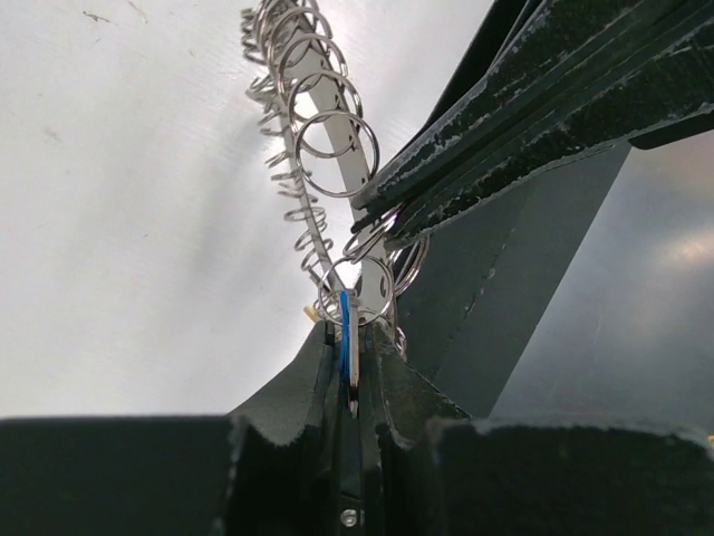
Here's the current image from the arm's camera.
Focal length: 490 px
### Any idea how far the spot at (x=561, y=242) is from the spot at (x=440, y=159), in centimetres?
Roughly 34.8 cm

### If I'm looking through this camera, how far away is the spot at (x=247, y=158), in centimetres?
Roughly 34.0 cm

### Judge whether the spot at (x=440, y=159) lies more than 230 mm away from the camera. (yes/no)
No

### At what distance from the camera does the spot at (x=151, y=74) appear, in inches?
Roughly 12.4 in

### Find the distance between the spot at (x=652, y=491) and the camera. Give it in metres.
Roughly 0.030 m

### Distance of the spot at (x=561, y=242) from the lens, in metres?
Roughly 0.412 m

